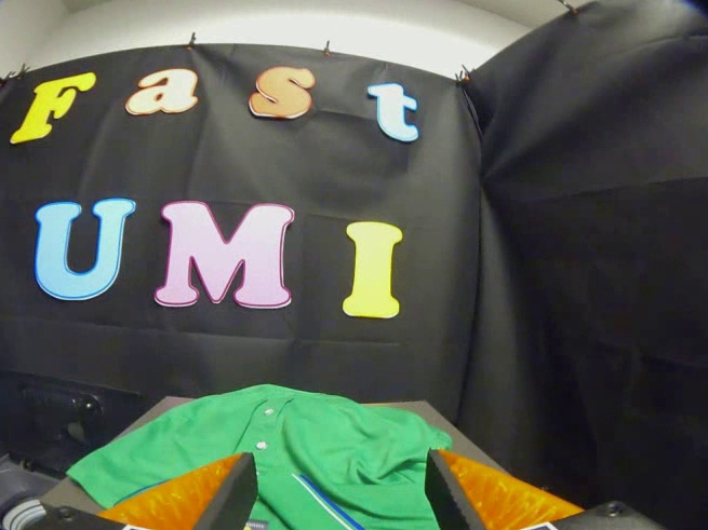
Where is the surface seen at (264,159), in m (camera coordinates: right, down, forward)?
(-0.251, -0.354, 0.954)

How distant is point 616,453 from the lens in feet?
1.71

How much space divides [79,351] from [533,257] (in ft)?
4.16

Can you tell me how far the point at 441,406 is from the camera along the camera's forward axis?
0.99 metres

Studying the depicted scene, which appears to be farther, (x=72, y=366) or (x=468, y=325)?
(x=468, y=325)

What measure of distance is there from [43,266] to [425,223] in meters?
1.14

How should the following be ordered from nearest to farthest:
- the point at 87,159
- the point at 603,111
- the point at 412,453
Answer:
the point at 412,453 → the point at 603,111 → the point at 87,159

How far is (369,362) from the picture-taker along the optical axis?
0.97m

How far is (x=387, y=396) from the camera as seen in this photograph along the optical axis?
964mm

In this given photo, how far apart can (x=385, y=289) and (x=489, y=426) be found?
0.58 meters

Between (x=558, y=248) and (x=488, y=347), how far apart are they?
397 mm

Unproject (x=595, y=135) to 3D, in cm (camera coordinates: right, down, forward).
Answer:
(57.7, -38.5, 65.6)

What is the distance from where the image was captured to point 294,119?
39.26 inches

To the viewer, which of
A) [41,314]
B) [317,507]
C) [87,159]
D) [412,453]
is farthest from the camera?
[87,159]

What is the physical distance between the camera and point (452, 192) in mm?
1109

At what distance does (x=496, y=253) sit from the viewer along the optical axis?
1.03m

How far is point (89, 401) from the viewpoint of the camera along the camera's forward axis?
0.40 metres

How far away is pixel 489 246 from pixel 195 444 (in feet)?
3.29

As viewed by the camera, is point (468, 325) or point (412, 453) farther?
point (468, 325)

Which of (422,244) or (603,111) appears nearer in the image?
(603,111)

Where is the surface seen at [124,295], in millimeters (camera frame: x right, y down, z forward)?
(-589, 70, 774)

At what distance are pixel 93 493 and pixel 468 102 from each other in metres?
1.50

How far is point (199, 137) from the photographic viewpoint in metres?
0.90
